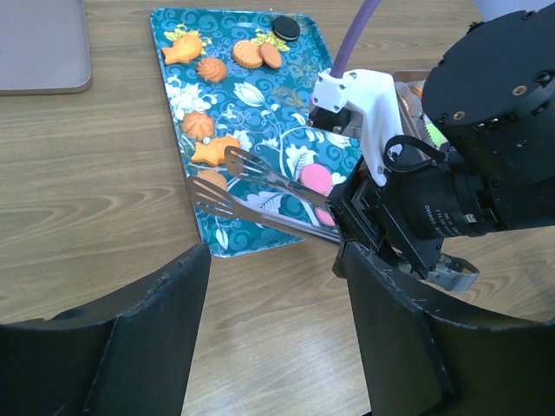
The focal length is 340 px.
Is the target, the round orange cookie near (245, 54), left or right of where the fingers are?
Left
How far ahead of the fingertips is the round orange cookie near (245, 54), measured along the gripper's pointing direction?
400 mm
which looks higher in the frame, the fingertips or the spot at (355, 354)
The fingertips
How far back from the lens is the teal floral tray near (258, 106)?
469 mm
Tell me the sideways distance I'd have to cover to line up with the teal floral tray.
27 mm to the left
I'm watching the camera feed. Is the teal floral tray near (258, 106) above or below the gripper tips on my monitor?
Above
